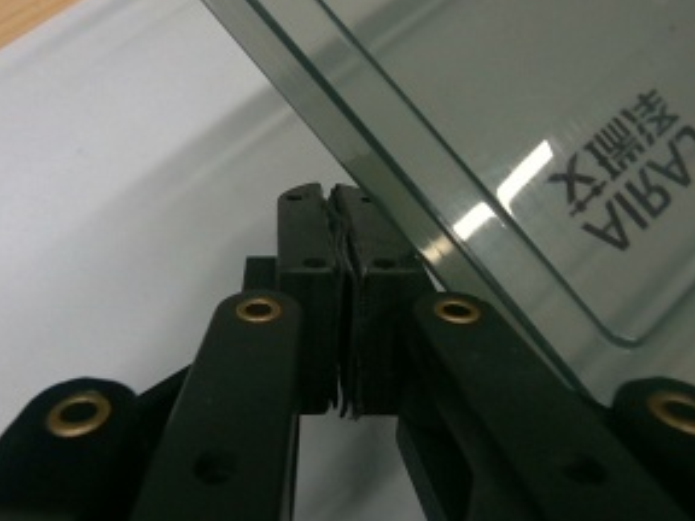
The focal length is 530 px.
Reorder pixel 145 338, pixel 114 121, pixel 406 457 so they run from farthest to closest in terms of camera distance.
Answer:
pixel 114 121 > pixel 145 338 > pixel 406 457

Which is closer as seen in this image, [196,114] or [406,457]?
[406,457]

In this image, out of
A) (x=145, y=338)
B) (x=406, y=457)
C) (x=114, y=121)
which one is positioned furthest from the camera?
(x=114, y=121)

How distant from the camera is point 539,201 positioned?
0.361ft

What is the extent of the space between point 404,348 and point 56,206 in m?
0.09

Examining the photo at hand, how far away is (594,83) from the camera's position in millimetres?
125

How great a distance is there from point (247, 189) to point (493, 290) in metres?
0.06

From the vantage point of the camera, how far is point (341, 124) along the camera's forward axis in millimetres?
116

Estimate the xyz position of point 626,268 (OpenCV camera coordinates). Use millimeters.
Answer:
(53, 2, 106)

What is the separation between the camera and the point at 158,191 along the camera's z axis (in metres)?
0.12

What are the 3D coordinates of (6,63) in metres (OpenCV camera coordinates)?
(-0.093, -0.054, 0.132)

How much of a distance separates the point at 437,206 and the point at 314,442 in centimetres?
5.1

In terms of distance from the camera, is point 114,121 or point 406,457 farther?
point 114,121

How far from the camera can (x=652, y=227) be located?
10.9 cm

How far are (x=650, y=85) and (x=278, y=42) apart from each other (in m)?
0.09

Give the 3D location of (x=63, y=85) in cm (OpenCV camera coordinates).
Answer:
(-7.5, -4.6, 13.0)

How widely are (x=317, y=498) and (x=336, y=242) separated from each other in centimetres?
4.6

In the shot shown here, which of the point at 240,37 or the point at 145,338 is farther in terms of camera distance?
the point at 240,37

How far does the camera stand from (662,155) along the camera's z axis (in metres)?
0.12

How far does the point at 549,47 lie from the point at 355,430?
10.1 cm

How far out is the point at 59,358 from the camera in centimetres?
10.2

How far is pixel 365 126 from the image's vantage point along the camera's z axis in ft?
0.38

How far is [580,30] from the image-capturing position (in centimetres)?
13.3
